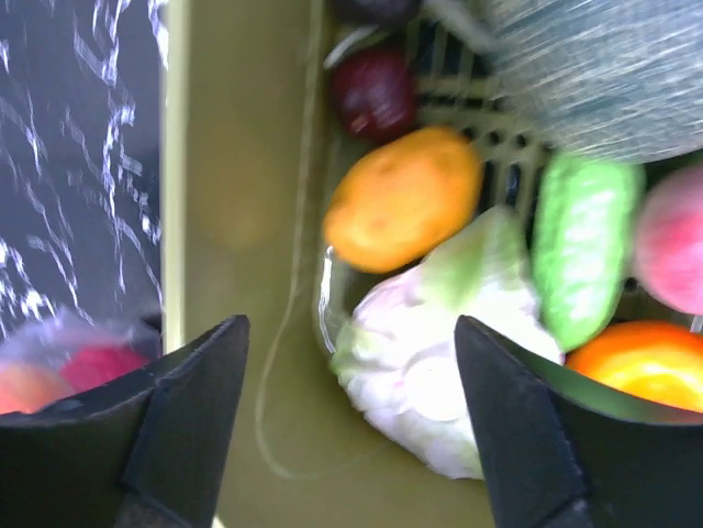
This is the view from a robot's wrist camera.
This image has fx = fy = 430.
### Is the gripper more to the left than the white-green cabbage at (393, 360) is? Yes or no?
Yes.

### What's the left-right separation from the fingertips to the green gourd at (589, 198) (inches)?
Right: 4.6 in.

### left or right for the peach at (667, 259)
Right.

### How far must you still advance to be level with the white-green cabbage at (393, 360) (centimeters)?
Approximately 2.5 cm.

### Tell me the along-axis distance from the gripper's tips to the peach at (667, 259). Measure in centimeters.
Approximately 4.5 cm.

